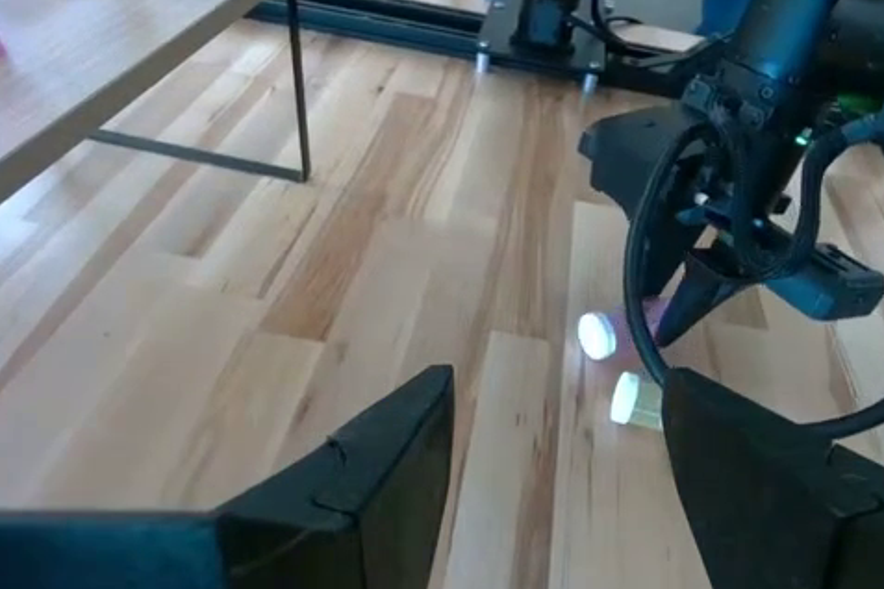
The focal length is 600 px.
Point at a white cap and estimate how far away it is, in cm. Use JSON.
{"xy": [595, 326], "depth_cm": 34.1}
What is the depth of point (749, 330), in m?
0.381
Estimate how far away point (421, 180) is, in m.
0.441
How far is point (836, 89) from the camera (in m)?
0.249
